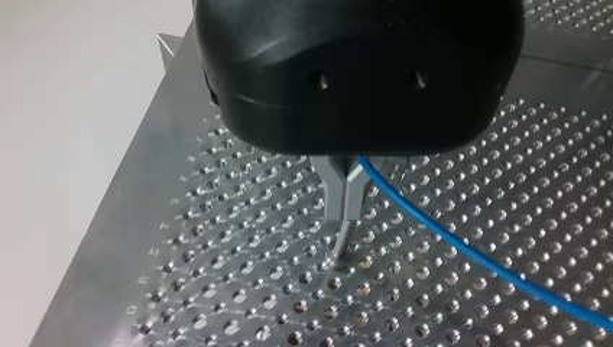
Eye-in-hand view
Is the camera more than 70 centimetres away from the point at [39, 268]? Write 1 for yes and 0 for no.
0
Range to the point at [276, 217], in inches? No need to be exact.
approx. 13 inches
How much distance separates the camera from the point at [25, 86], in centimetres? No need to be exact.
approx. 41 centimetres
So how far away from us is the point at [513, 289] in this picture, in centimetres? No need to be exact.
approx. 31 centimetres
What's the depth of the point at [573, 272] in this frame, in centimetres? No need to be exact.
approx. 32 centimetres
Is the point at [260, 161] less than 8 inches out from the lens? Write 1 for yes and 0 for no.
0
